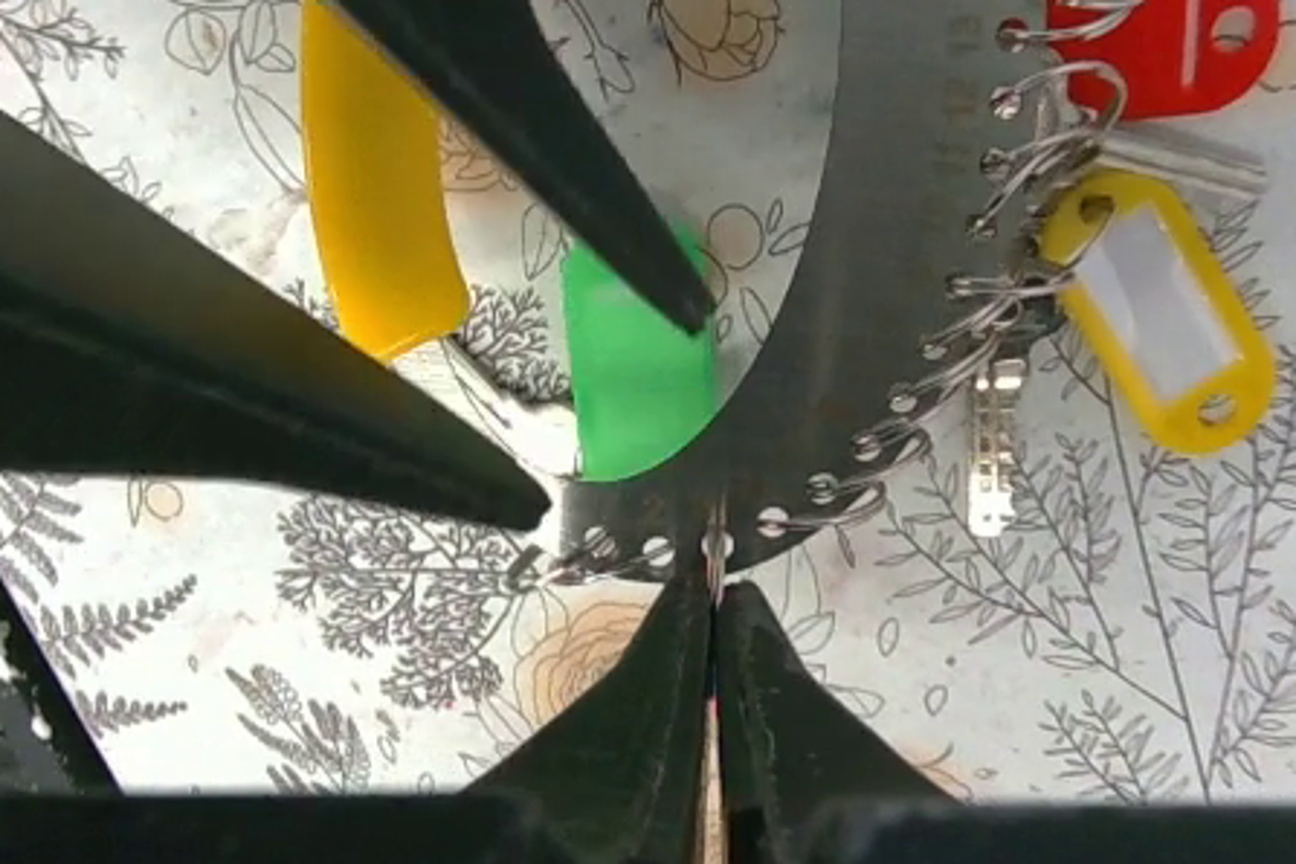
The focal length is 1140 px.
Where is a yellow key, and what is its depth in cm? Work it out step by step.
Location: (1152, 300)
Edge pixels: (1095, 352), (1225, 271)
Span in pixels = sqrt((1225 - 1095)^2 + (352 - 271)^2) = 153 px
Actual span: about 2.2 cm
Distance = focal length * actual span / span in pixels = 1140 * 2.2 / 153 = 16.4 cm
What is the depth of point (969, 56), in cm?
13.7
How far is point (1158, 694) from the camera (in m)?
0.198
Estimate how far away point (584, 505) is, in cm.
15.3
